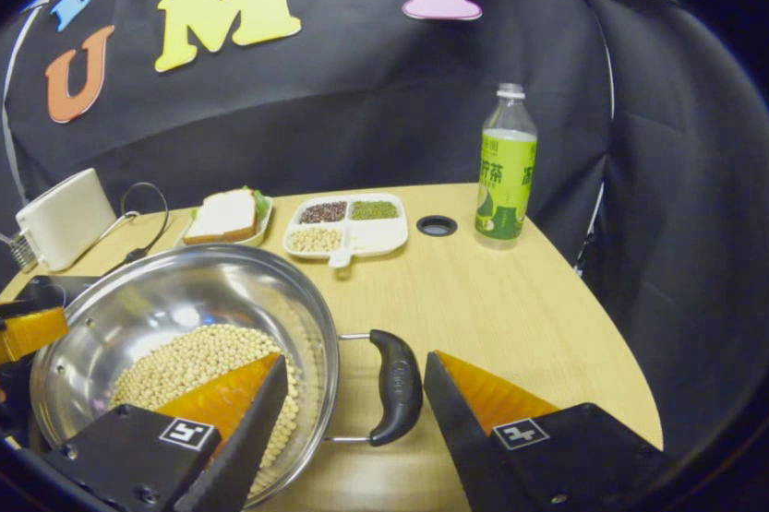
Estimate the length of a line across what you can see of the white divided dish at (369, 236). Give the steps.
True size: about 16.4 cm
Edges: (283, 235), (407, 226)
Size in the image = sqrt((407 - 283)^2 + (235 - 226)^2) = 124 px
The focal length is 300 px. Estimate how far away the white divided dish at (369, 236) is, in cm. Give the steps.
Depth = focal length * true size / size in the image = 300 * 16.4 / 124 = 39.7 cm
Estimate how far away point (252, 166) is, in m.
0.631
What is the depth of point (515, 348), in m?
0.208
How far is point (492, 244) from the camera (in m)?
0.324
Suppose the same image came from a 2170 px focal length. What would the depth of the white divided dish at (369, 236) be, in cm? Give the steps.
Depth = focal length * true size / size in the image = 2170 * 16.4 / 124 = 287.0 cm
